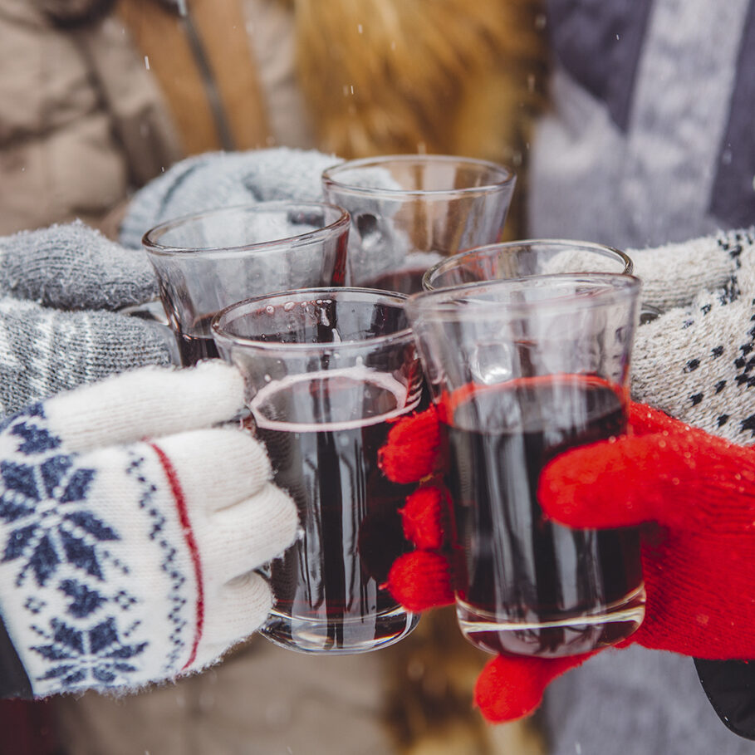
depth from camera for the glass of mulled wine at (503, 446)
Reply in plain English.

The glass of mulled wine at (503, 446) sits 35.0 cm from the camera.

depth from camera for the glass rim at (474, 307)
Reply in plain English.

The glass rim at (474, 307) sits 33.9 cm from the camera.

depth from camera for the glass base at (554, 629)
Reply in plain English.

The glass base at (554, 629) sits 35.4 cm from the camera.

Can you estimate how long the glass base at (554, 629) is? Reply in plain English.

The length of the glass base at (554, 629) is about 5.5 cm.

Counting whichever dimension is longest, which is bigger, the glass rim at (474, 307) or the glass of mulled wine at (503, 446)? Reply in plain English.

By real-world size, the winner out of the glass rim at (474, 307) and the glass of mulled wine at (503, 446) is the glass of mulled wine.

